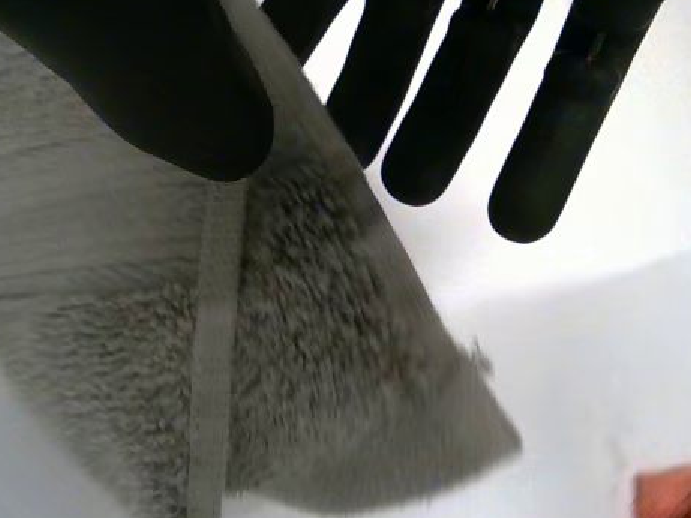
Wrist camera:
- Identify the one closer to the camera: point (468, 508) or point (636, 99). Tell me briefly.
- Point (468, 508), by the look of it.
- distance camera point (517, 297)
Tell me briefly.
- About 310 millimetres.
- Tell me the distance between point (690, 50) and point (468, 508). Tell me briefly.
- Just about 478 millimetres.
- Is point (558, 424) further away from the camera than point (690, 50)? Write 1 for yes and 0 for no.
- 0
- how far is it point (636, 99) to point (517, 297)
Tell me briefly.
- They're about 236 millimetres apart.
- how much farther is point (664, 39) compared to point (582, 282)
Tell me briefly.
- I'd say 165 millimetres.
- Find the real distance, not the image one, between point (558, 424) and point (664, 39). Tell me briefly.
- That's roughly 385 millimetres.
